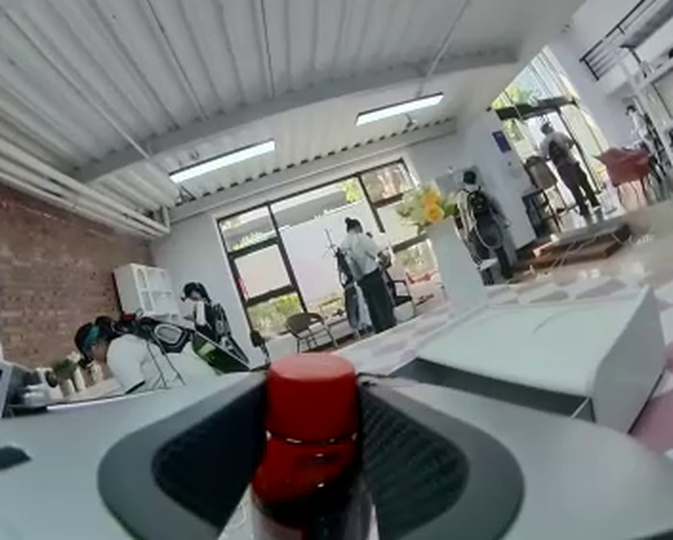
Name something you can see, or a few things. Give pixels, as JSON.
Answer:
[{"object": "bottle", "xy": [309, 500]}]

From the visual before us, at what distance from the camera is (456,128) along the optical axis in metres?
4.799

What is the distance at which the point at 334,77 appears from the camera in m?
2.691

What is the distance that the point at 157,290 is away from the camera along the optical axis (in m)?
3.580

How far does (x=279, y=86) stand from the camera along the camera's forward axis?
2.523 meters

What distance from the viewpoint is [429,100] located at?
3142 mm

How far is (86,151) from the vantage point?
217.2 cm

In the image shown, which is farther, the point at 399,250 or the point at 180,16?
the point at 399,250

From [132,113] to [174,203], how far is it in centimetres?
234.5

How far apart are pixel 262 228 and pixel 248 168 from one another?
97.7 cm

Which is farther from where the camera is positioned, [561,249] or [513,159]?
[513,159]

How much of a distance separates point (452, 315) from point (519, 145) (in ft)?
19.350

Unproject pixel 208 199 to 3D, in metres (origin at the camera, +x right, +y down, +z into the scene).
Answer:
(-2.108, -1.139, 4.361)

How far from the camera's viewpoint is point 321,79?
2645 millimetres

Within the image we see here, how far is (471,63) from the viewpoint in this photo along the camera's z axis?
9.762 ft

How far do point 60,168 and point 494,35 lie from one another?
5.386m

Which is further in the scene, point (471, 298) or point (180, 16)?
point (180, 16)

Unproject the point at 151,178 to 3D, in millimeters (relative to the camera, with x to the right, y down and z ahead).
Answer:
(-2438, -1163, 3213)
